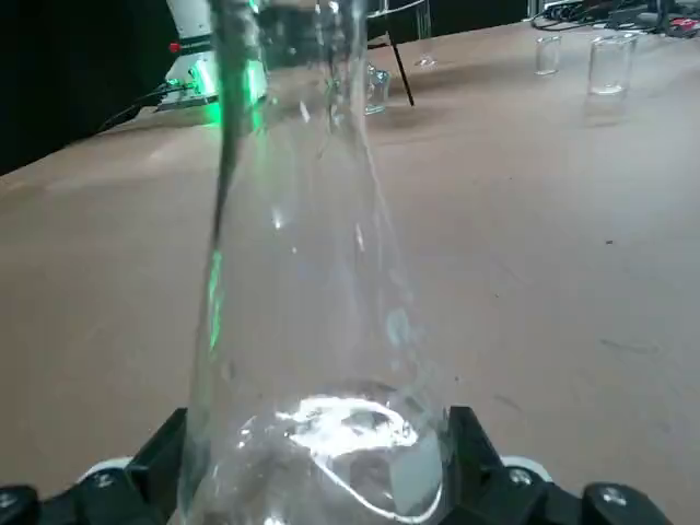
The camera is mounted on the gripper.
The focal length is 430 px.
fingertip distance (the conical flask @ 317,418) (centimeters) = 0.4
